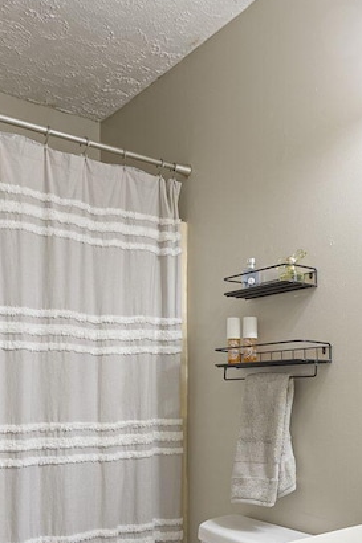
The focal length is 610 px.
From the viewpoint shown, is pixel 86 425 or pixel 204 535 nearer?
pixel 204 535

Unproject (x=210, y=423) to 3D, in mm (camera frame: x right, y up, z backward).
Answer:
(97, -516, -2019)

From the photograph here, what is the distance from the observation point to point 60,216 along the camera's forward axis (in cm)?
203

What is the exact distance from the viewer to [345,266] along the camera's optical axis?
1.56 m

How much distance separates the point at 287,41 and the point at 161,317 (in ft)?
3.07

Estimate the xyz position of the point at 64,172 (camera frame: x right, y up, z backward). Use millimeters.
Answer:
(-351, 286, -2067)

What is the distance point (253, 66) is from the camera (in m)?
2.01

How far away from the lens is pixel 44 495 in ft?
6.07

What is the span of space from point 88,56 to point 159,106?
0.30m

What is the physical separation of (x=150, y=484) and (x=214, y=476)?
0.75 ft

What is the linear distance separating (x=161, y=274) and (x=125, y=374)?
0.38 meters

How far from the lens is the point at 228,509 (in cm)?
188

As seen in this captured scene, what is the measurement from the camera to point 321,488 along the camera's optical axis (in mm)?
1515

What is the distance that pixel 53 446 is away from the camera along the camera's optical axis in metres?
1.87

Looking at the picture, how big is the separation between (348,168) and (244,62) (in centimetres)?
63

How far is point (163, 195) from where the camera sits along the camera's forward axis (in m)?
2.25

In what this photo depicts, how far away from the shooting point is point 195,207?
225 centimetres

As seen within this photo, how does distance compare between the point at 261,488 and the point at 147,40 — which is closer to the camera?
the point at 261,488

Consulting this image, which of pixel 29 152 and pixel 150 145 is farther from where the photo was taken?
pixel 150 145

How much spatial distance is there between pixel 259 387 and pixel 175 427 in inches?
21.7

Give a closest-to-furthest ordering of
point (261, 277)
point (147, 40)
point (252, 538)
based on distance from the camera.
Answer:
point (252, 538) → point (261, 277) → point (147, 40)

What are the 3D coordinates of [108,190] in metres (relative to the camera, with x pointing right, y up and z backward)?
(-0.23, 0.25, -2.14)

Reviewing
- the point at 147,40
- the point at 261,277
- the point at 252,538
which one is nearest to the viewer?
the point at 252,538
